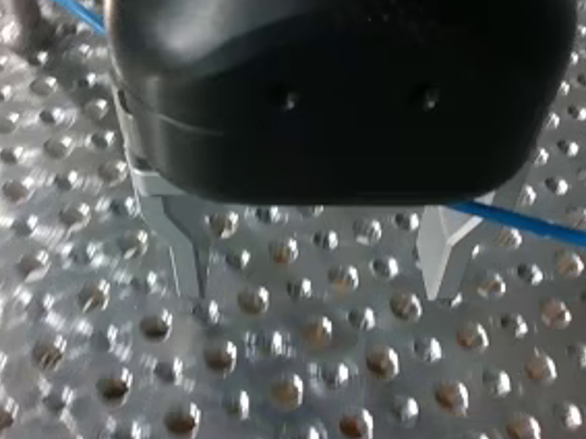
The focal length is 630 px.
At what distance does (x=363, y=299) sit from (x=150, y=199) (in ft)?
0.257

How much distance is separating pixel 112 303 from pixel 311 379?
59 millimetres

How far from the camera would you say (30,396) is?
155 millimetres

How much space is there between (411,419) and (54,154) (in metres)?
0.134

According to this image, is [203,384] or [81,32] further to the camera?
[81,32]

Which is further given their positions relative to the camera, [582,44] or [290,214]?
[582,44]

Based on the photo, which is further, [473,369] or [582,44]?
[582,44]

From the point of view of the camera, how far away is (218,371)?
0.542ft

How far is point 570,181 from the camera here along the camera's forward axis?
0.721 ft

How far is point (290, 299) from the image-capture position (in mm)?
180

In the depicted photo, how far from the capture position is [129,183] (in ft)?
0.645

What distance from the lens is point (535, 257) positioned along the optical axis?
0.199 meters

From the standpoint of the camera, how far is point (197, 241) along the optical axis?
14.7cm

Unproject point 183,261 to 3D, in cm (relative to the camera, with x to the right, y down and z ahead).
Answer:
(-2.6, 1.0, 14.9)

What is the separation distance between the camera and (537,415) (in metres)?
0.170

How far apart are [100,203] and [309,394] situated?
0.280 ft

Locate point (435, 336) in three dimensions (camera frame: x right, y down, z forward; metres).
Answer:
(0.041, 0.033, 0.179)
